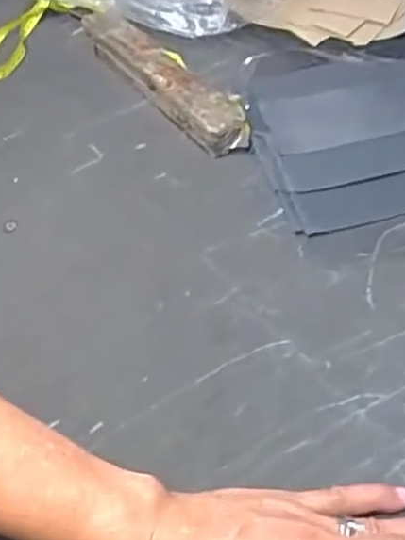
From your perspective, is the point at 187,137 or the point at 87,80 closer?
the point at 187,137

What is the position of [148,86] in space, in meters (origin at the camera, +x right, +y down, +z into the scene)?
(-0.052, -0.177, 0.676)

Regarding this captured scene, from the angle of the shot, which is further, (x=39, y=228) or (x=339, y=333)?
(x=39, y=228)

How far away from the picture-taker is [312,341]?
467mm

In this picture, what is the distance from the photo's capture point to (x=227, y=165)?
61.6cm

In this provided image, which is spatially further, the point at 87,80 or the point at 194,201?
the point at 87,80

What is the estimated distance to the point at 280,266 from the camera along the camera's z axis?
20.49 inches

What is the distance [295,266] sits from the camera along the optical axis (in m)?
0.521

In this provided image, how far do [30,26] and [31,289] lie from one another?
16.92 inches

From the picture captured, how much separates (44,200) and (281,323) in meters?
0.253

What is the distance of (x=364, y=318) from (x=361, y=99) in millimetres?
260

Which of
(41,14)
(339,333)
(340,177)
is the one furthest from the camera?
(41,14)

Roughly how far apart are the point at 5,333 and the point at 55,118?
260 millimetres

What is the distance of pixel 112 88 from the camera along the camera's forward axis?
2.309ft

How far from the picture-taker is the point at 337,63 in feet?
2.338

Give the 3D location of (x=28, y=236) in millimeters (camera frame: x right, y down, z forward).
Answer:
(-143, -28, 573)

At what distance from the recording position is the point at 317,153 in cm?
59.5

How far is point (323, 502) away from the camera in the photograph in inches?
14.60

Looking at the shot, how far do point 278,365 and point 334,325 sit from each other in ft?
0.168

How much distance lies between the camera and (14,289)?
0.533 meters

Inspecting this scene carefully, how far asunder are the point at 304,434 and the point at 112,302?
0.181m

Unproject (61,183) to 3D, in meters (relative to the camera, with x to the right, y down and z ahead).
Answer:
(-0.127, -0.078, 0.628)

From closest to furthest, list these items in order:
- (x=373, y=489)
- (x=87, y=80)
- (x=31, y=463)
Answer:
(x=31, y=463) < (x=373, y=489) < (x=87, y=80)
